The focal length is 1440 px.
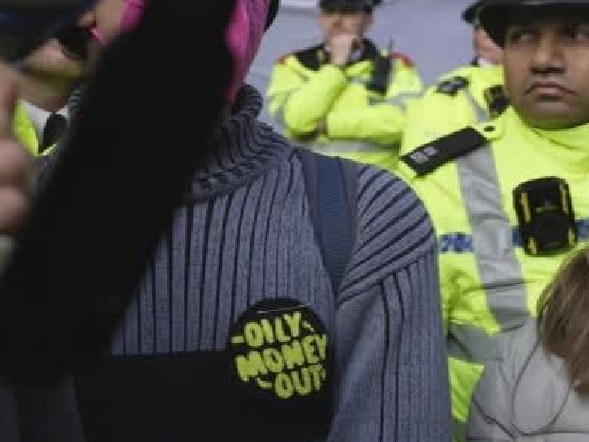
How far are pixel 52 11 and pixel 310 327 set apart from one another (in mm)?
1218

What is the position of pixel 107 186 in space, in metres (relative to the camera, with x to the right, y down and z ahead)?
(-0.11, -0.02, 0.89)

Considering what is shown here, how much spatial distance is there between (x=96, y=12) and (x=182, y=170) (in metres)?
1.43

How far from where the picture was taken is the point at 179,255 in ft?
7.21

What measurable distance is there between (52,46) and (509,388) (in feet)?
3.19

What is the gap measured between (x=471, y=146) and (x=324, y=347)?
1.51 metres

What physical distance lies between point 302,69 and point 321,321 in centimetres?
542

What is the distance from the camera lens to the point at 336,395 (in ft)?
7.18

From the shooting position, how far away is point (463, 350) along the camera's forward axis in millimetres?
3235

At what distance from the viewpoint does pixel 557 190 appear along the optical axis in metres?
3.42

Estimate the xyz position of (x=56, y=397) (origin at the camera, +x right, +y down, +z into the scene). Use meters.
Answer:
(-0.24, 0.18, 1.57)

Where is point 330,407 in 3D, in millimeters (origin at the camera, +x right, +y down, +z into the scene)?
(55, 277, 2180)

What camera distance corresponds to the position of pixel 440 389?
2240 mm

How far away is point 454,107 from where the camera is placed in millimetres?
4552

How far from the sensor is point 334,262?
86.9 inches

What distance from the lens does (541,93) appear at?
3.55 metres

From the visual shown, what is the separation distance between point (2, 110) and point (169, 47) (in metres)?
0.15

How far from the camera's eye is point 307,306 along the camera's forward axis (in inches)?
84.7
